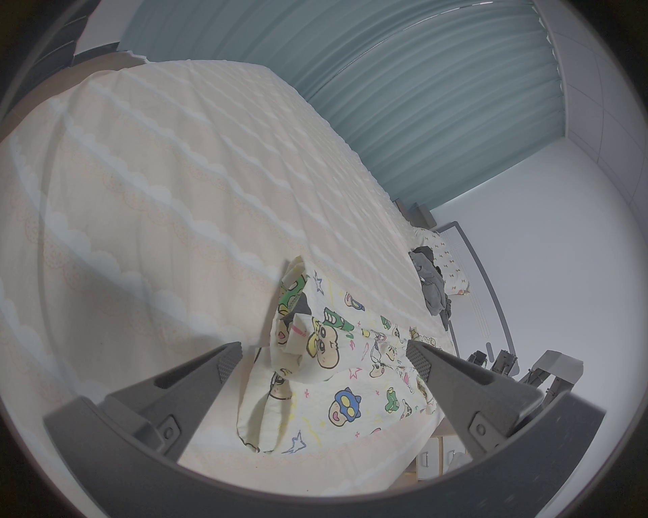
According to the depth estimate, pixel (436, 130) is 1086 mm from the camera.
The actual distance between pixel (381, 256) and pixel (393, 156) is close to 1296 mm.
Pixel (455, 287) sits 1185 mm from the camera.
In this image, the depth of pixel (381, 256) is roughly 496 mm.
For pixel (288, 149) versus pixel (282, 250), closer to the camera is pixel (282, 250).
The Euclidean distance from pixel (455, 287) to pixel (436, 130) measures 1303 mm.
